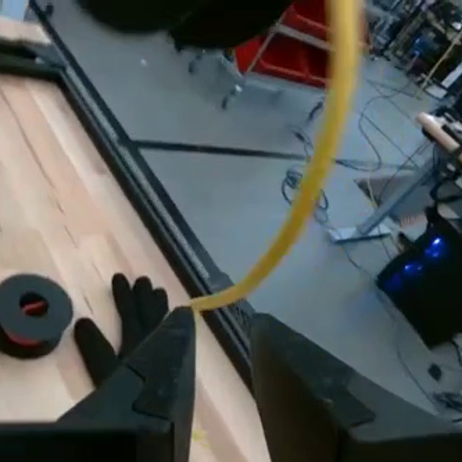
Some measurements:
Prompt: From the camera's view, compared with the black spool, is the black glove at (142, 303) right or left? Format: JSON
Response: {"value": "right"}

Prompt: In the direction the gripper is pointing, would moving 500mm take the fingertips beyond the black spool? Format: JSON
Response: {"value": true}

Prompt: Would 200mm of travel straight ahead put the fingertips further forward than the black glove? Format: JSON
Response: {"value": false}

